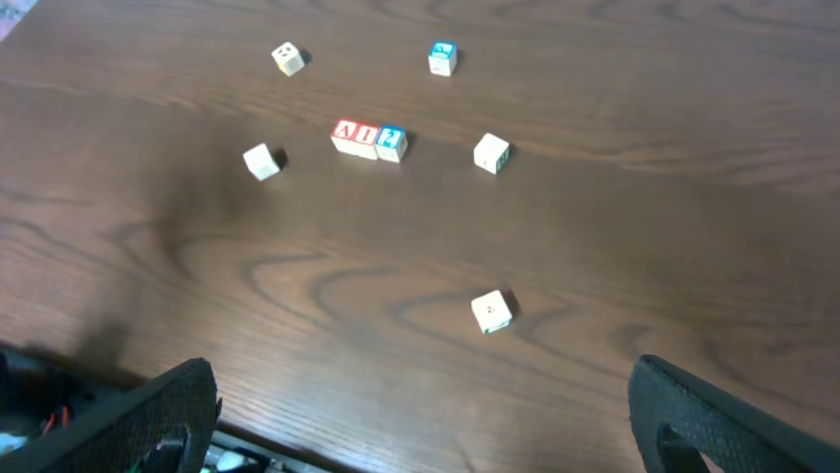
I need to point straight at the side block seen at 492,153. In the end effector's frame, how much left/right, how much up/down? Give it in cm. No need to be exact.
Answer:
The gripper should go 9 cm to the right and 5 cm down.
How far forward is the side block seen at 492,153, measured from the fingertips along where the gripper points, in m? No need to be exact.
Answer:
Around 0.41 m forward.
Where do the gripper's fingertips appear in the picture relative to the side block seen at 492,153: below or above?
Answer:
In the picture, the gripper's fingertips are below the side block seen at 492,153.
